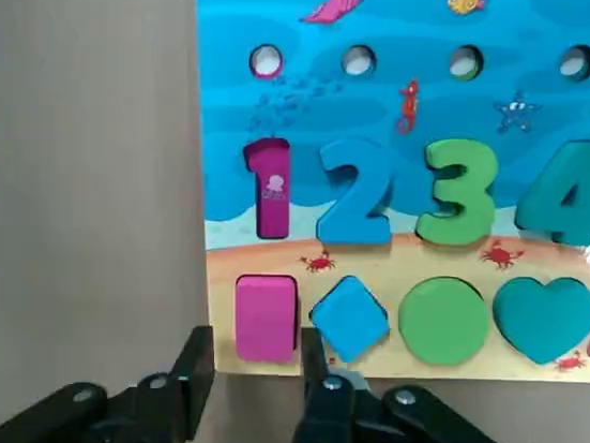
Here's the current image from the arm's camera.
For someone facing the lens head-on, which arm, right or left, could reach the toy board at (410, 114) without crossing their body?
Left.

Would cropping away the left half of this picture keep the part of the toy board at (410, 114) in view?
Yes.

